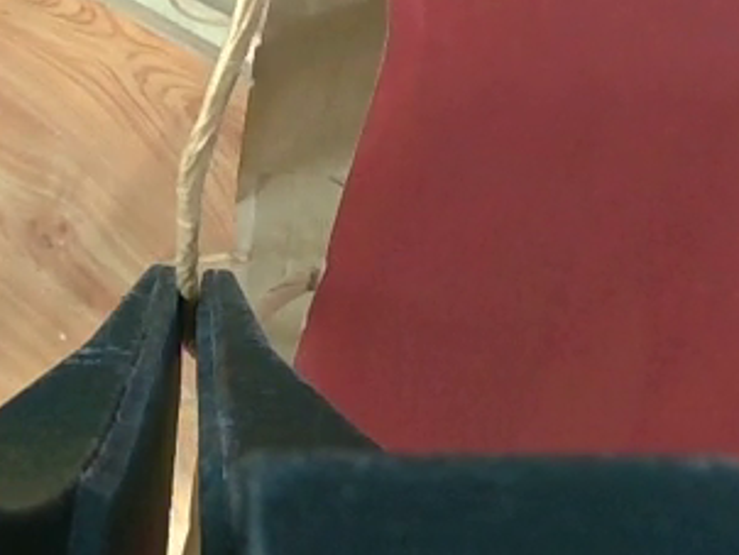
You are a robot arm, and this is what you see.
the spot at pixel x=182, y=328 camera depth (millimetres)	120
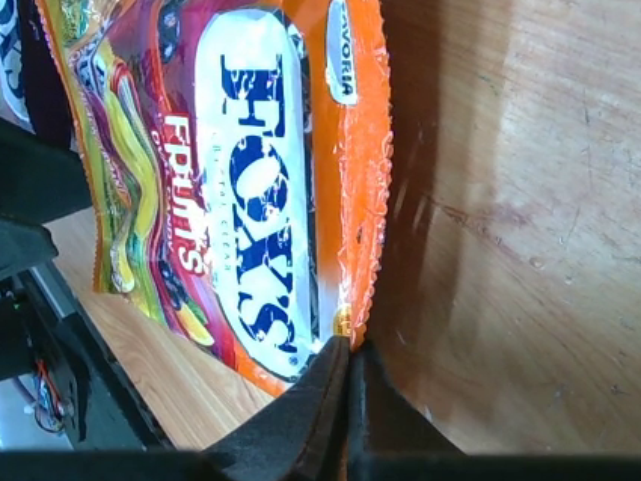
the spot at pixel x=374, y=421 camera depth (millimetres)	89
